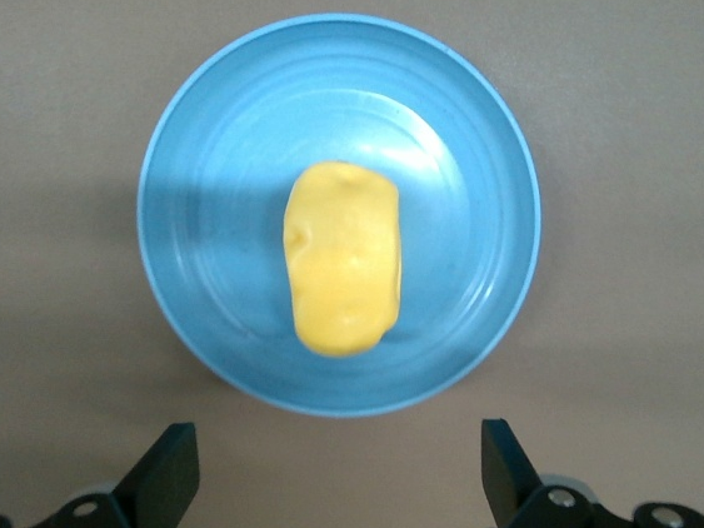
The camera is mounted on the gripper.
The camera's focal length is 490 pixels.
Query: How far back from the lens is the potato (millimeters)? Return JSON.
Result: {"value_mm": 209}
